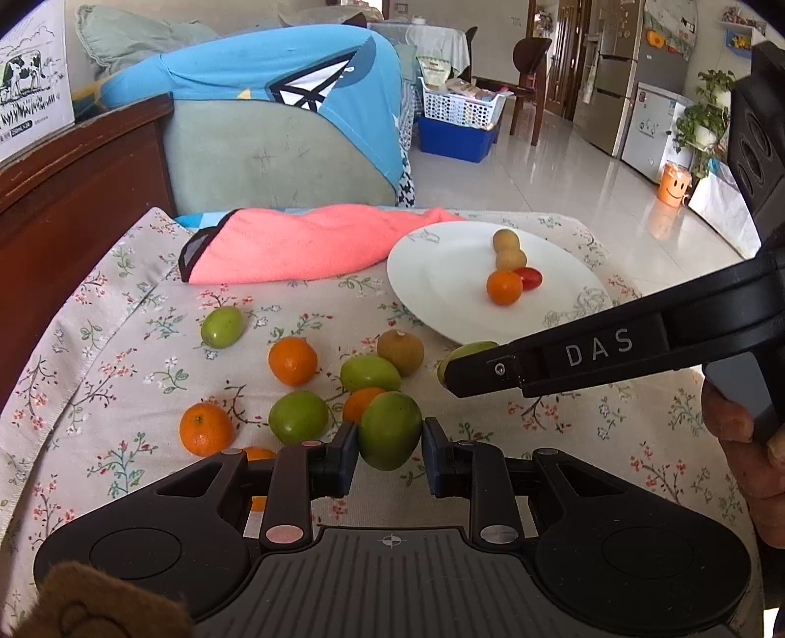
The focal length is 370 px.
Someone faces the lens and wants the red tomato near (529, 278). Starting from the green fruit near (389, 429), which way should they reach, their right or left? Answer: left
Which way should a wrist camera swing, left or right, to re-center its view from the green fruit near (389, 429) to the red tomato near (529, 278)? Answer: right
